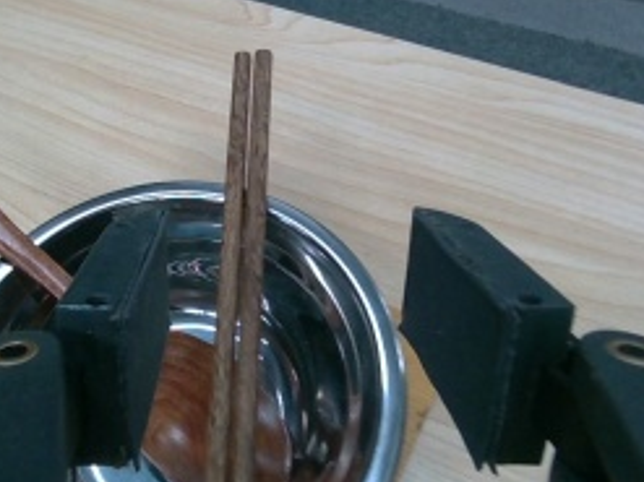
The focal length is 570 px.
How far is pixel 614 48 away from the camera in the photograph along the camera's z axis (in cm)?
125.8

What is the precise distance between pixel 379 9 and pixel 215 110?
115.6 cm

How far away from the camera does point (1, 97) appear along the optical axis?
0.287 m

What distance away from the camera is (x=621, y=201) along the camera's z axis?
0.262 meters

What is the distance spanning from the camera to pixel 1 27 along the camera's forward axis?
1.058ft

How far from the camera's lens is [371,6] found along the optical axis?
1328 mm

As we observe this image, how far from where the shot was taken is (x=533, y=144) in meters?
0.280

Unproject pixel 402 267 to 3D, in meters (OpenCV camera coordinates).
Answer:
(0.032, 0.010, 0.238)

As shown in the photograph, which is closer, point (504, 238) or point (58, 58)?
point (504, 238)

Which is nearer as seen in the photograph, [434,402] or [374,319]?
[374,319]

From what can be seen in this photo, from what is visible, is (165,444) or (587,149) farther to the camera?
(587,149)

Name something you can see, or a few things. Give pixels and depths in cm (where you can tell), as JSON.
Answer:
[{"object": "chopsticks", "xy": [241, 295]}, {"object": "metal bowl", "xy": [316, 423], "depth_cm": 17.5}]

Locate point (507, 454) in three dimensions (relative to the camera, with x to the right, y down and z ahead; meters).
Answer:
(0.024, 0.029, 0.081)

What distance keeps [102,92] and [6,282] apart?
156 millimetres

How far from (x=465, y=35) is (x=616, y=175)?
3.621 ft

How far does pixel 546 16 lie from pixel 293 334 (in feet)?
4.412

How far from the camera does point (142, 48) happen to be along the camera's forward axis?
0.314 metres

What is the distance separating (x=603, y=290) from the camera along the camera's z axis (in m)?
0.237
